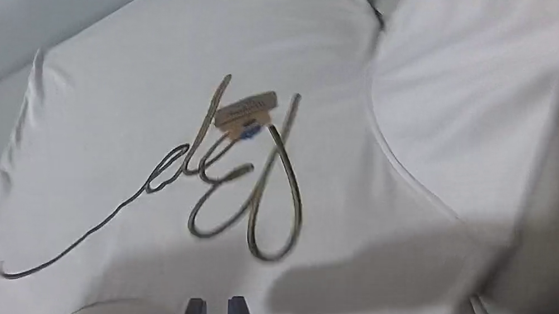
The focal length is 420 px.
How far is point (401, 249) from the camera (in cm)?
20.1
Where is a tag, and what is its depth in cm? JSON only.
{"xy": [248, 112], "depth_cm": 31.3}
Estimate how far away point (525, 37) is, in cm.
16.9
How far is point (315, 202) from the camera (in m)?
0.244
